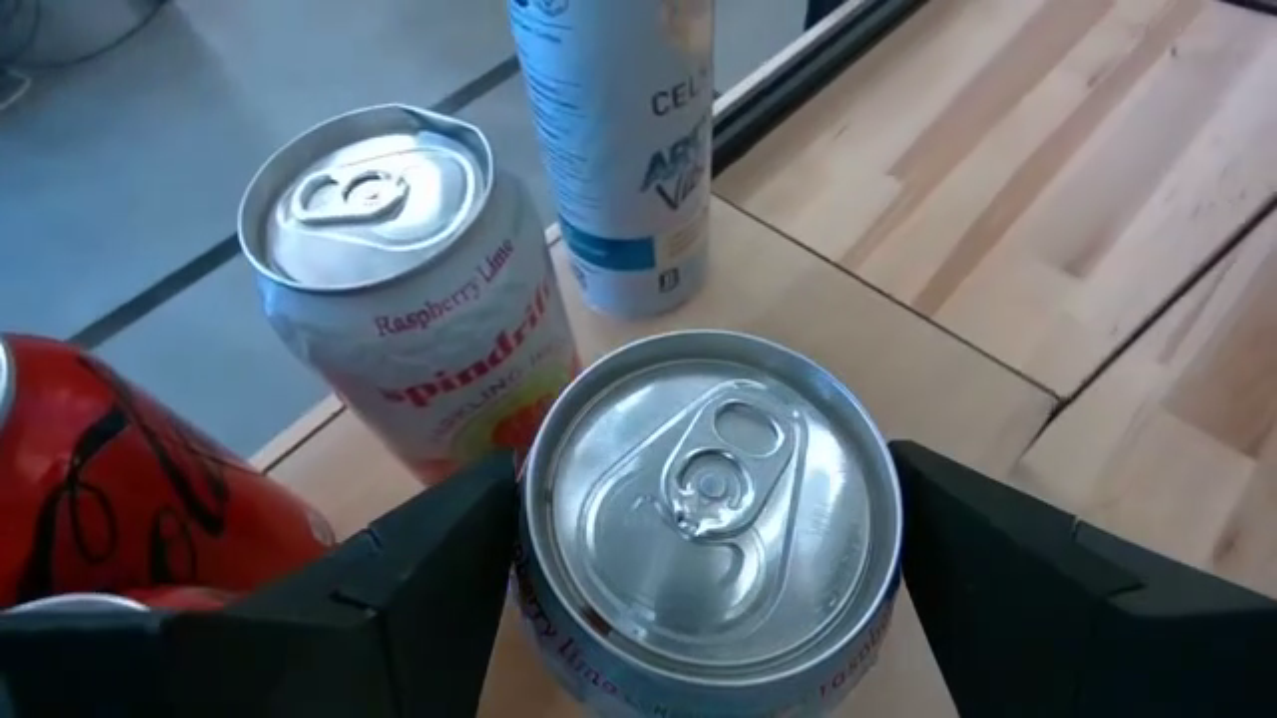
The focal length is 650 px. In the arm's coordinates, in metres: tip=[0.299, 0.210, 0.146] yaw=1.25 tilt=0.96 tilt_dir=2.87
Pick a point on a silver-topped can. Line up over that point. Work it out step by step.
Silver-topped can: pixel (707, 559)
Where the gripper would land: (702, 477)
Error right in the picture ≈ 0.000 m
Error up in the picture ≈ -0.018 m
Picture right, in the arm's axes = (cos(yaw), sin(yaw)) = (cos(1.25), sin(1.25)) = (0.315, 0.949)
Picture up, in the arm's axes = (-sin(yaw), cos(yaw)) = (-0.949, 0.315)
Move = error right * picture right + error up * picture up = 0.000 * (0.315, 0.949) + (-0.018) * (-0.949, 0.315) = (0.017, -0.006) m
Goal = tip + move = (0.299, 0.210) + (0.017, -0.006) = (0.316, 0.204) m
Distance to move = sqrt(0.017^2 + (-0.006)^2) = 0.018 m
Lined up to begin with (within 0.02 m)? 0.018 < 0.02, so yes
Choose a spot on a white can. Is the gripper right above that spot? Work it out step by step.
White can: pixel (613, 56)
Where the gripper would land: (702, 477)
Error right in the picture ≈ -0.016 m
Error up in the picture ≈ 0.108 m
Picture right, in the arm's axes = (cos(yaw), sin(yaw)) = (cos(1.25), sin(1.25)) = (0.315, 0.949)
Picture up, in the arm's axes = (-sin(yaw), cos(yaw)) = (-0.949, 0.315)
Move = error right * picture right + error up * picture up = -0.016 * (0.315, 0.949) + 0.108 * (-0.949, 0.315) = (-0.108, 0.019) m
Goal = tip + move = (0.299, 0.210) + (-0.108, 0.019) = (0.191, 0.229) m
Distance to move = sqrt((-0.108)^2 + 0.019^2) = 0.110 m
Lined up (within 0.02 m)? 0.110 >= 0.02, so no
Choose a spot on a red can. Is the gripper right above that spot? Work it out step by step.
Red can: pixel (140, 509)
Where the gripper would land: (702, 477)
Error right in the picture ≈ -0.115 m
Error up in the picture ≈ 0.004 m
Picture right, in the arm's axes = (cos(yaw), sin(yaw)) = (cos(1.25), sin(1.25)) = (0.315, 0.949)
Picture up, in the arm's axes = (-sin(yaw), cos(yaw)) = (-0.949, 0.315)
Move = error right * picture right + error up * picture up = -0.115 * (0.315, 0.949) + 0.004 * (-0.949, 0.315) = (-0.040, -0.108) m
Goal = tip + move = (0.299, 0.210) + (-0.040, -0.108) = (0.259, 0.102) m
Distance to move = sqrt((-0.040)^2 + (-0.108)^2) = 0.115 m
Lined up (within 0.02 m)? 0.115 >= 0.02, so no
